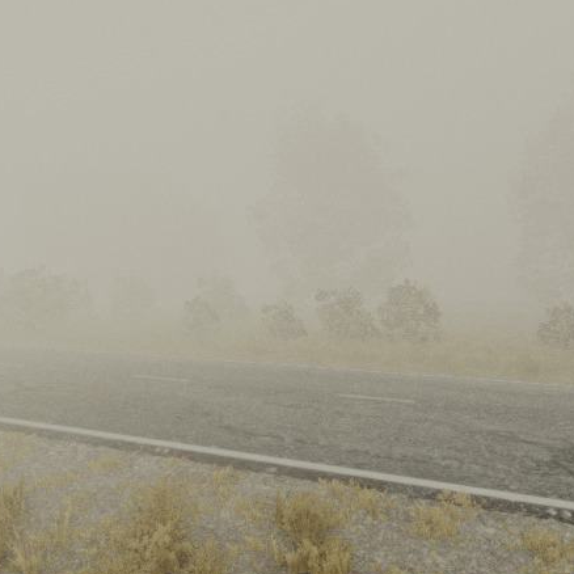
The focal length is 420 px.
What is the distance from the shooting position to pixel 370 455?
6438 millimetres

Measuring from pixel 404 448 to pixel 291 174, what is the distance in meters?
33.6

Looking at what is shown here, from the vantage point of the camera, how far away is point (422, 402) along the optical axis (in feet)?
29.6

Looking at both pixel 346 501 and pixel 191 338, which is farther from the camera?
pixel 191 338

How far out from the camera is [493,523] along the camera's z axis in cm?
482

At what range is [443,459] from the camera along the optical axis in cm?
625

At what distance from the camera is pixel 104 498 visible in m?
5.52

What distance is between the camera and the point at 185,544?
4189 millimetres

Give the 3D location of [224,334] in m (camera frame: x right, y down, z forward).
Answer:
(-2.85, 2.30, 19.38)

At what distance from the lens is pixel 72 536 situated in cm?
459

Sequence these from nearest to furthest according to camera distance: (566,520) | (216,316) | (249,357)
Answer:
(566,520) → (249,357) → (216,316)

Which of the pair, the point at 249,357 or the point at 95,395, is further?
the point at 249,357

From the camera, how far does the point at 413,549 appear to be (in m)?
4.37

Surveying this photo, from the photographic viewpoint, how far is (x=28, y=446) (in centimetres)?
732

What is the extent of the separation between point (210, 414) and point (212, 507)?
318cm

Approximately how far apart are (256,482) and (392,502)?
194 cm

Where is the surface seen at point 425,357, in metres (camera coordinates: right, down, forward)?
(5.55, 2.86, 16.43)

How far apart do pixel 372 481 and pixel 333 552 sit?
222cm

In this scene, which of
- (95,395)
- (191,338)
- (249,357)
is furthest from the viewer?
(191,338)

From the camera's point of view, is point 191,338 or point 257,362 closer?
point 257,362
